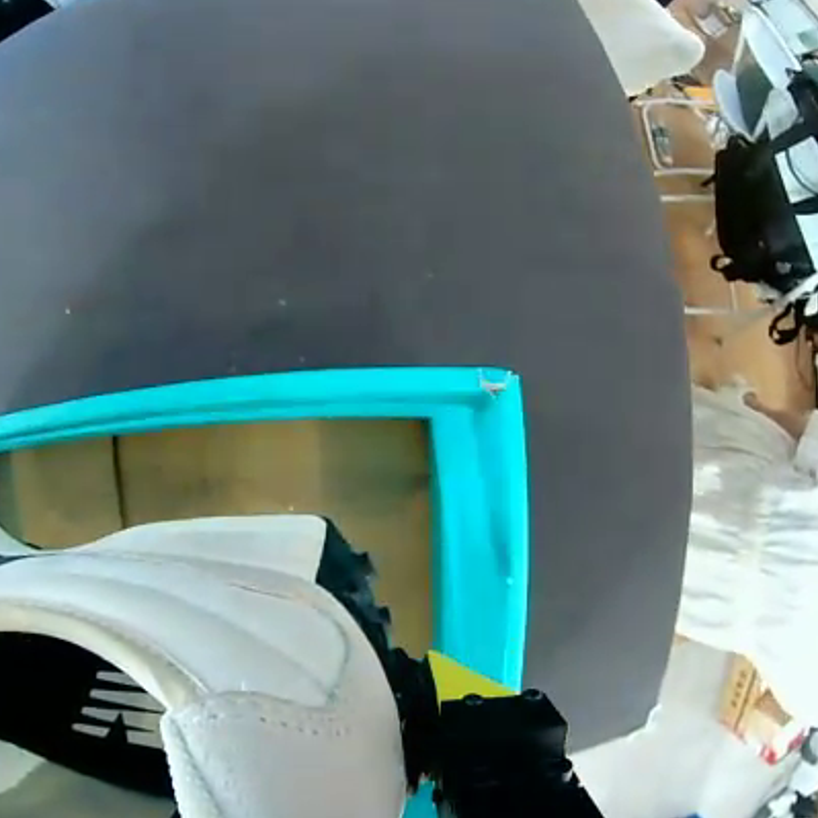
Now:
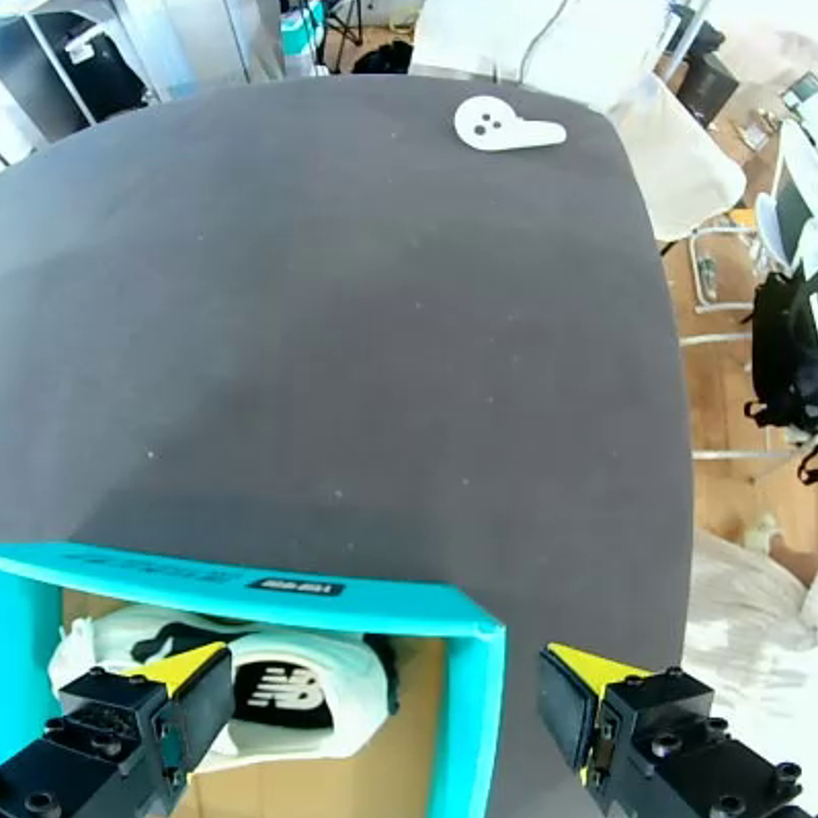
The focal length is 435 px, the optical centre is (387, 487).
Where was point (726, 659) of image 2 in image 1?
[722, 503]
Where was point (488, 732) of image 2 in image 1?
[517, 534]
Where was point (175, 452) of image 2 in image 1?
[94, 303]
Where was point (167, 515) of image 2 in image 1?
[91, 374]
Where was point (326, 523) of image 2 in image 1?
[272, 340]
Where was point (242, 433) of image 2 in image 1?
[167, 263]
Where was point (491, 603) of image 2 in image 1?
hidden
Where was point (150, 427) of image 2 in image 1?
[67, 286]
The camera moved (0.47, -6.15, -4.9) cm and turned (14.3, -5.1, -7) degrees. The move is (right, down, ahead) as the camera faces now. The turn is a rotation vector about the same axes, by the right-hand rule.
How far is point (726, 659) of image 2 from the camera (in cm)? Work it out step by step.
Same point in image 1: (722, 503)
Lens distortion: too large to triangulate
Depth by eye ~ 46.3 cm
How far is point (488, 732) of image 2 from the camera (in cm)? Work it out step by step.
Same point in image 1: (517, 534)
Lens distortion: too large to triangulate
Depth by eye ~ 18.5 cm
